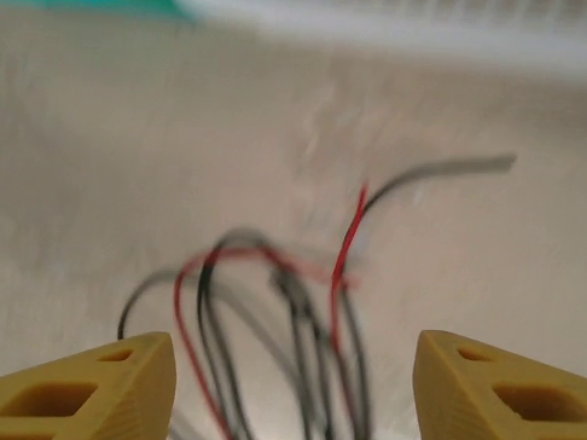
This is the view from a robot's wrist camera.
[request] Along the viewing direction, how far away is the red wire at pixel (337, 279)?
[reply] Maybe 0.274 m.
